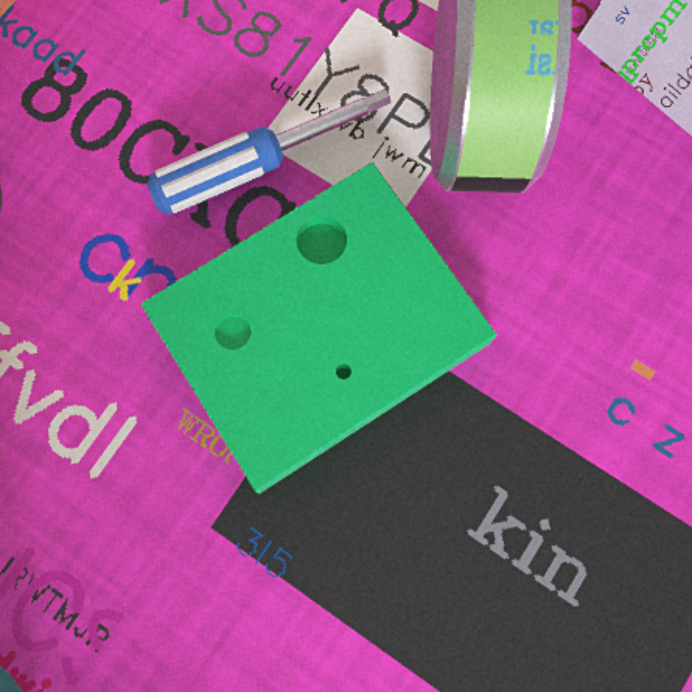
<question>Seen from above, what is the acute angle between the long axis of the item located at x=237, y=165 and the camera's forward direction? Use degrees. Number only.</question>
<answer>61</answer>
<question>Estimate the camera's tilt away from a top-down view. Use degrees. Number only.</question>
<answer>12</answer>
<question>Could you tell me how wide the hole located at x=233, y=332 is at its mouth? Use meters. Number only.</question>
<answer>0.013</answer>
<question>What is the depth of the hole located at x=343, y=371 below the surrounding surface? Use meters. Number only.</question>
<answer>0.007</answer>
